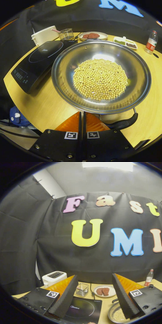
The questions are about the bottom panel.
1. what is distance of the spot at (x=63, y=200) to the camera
Along the camera's viewing axis, the spot at (x=63, y=200) is 100.3 centimetres out.
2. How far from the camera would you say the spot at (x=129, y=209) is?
The spot at (x=129, y=209) sits 65.7 centimetres from the camera.
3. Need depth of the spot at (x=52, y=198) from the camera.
The estimated depth of the spot at (x=52, y=198) from the camera is 112.4 centimetres.
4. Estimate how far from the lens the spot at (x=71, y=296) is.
The z-distance from the camera to the spot at (x=71, y=296) is 9.0 centimetres.
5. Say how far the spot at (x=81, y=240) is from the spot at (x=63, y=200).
Straight-line distance, the spot at (x=81, y=240) to the spot at (x=63, y=200): 88.1 centimetres.
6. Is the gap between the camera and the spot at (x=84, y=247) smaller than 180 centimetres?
yep
